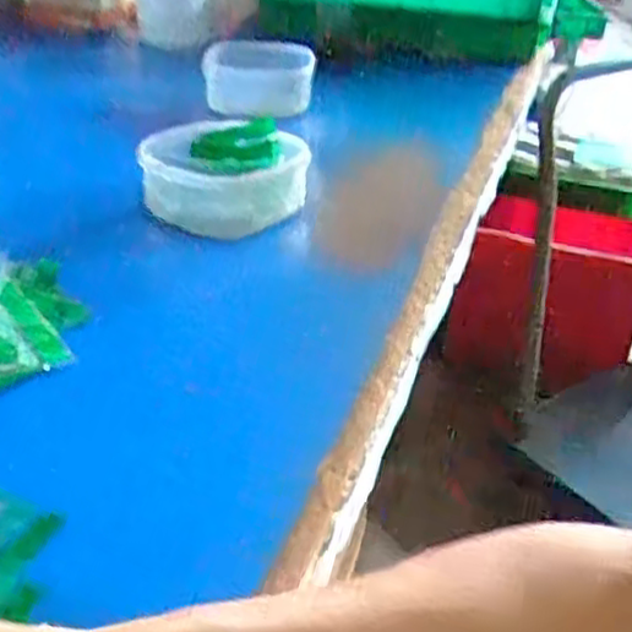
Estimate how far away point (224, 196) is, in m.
0.973
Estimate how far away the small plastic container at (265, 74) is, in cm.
137.0
